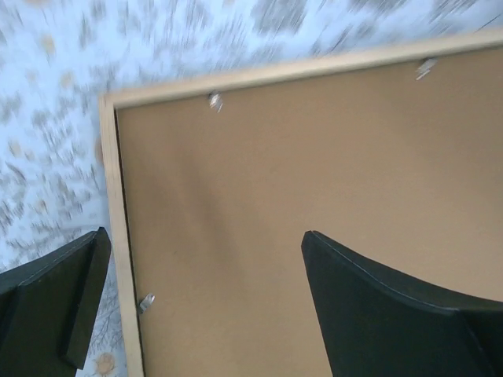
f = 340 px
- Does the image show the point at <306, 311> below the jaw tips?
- Yes.
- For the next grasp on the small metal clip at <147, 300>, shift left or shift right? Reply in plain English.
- The small metal clip at <147, 300> lies to the gripper's left.
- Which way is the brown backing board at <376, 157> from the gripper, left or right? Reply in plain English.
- With the gripper as reference, the brown backing board at <376, 157> sits to the right.
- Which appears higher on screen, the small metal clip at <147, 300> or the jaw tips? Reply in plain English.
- The jaw tips are higher in the image.
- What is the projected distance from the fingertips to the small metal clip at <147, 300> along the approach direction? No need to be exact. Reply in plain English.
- Along the tool axis, the small metal clip at <147, 300> sits beyond the tool tip by 2 inches.
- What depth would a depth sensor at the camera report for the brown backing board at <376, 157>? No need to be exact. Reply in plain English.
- The picture puts the brown backing board at <376, 157> at a depth of 12 inches.
